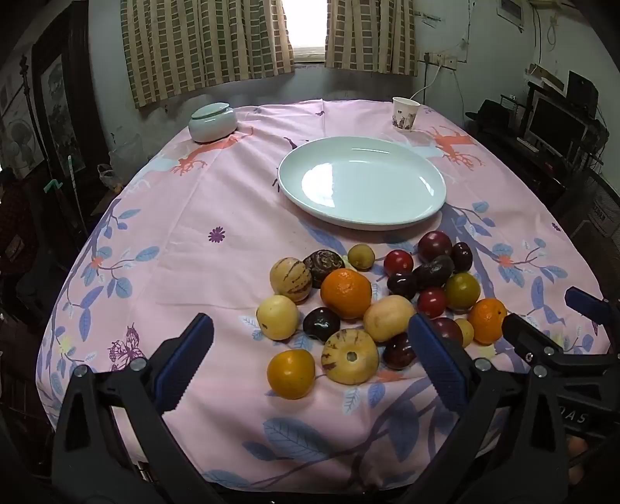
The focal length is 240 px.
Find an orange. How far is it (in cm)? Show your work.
Pixel: (345, 289)
Edge pixels: (333, 310), (361, 275)
Span in the image = sqrt((361 - 333)^2 + (310 - 275)^2) = 45 px
True span ≈ 3.9 cm
Depth = focal length * true span / span in the image = 240 * 3.9 / 45 = 20.8 cm
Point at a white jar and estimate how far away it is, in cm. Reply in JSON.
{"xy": [214, 121], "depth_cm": 51.5}
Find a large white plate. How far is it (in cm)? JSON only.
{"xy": [358, 182], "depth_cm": 36.2}
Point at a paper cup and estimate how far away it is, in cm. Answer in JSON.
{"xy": [405, 109], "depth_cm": 48.2}
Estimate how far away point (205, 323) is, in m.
0.095
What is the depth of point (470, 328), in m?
0.172
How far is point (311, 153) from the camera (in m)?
0.399
